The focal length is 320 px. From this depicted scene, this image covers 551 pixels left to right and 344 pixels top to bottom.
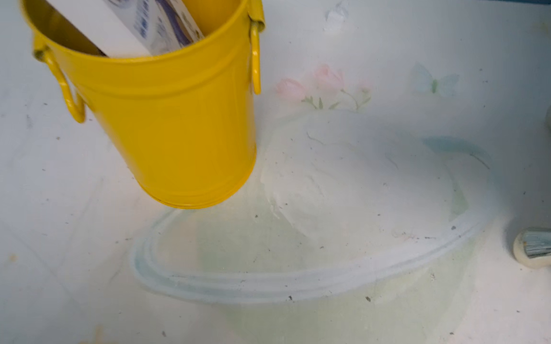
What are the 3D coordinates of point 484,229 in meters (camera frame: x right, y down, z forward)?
(0.154, 0.040, 0.225)

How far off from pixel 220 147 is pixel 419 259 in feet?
0.494

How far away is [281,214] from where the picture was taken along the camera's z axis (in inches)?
9.02

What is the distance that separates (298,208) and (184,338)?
0.109 meters

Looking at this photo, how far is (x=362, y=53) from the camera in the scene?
315mm

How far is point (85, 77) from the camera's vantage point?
13.9 centimetres

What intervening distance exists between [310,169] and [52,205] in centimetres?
18.2

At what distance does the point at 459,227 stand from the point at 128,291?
23.1 centimetres

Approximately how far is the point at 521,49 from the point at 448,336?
0.919 feet

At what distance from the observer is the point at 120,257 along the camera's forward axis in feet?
0.692

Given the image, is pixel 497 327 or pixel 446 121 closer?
pixel 497 327

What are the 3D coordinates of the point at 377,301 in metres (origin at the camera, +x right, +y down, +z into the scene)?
(0.067, 0.080, 0.199)

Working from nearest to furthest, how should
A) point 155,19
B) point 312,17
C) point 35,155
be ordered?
point 155,19 < point 35,155 < point 312,17

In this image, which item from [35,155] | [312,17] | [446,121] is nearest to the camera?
[35,155]

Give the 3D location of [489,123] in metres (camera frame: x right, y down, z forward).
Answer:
(0.184, -0.037, 0.274)

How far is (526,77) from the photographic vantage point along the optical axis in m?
0.304

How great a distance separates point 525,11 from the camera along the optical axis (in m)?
0.353

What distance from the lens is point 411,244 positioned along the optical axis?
0.219m

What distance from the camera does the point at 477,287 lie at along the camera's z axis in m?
0.204

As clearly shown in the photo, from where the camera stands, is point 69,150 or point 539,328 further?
point 69,150

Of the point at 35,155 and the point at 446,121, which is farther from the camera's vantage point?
the point at 446,121

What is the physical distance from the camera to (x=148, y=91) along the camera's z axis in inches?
5.53

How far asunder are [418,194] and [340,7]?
19.9 centimetres
